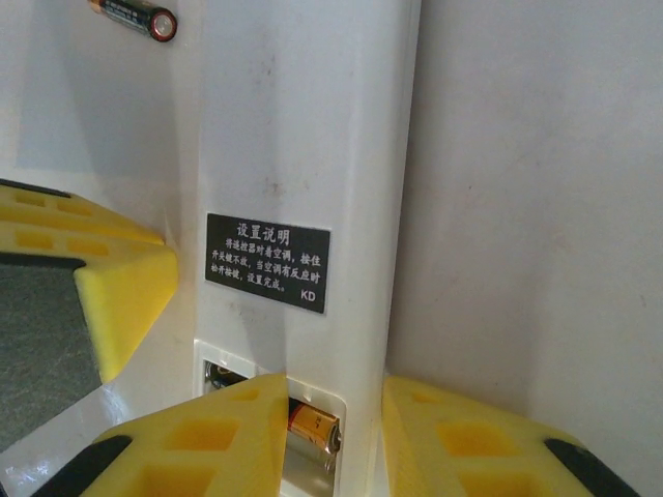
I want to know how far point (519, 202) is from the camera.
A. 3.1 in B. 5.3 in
A. 3.1 in
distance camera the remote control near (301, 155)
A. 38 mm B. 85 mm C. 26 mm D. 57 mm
B. 85 mm
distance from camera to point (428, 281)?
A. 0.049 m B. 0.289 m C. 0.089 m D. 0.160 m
C. 0.089 m
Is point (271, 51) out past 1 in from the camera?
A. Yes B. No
A. Yes
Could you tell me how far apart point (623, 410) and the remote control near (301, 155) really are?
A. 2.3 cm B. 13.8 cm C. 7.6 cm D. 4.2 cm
C. 7.6 cm
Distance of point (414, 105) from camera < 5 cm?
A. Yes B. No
B. No
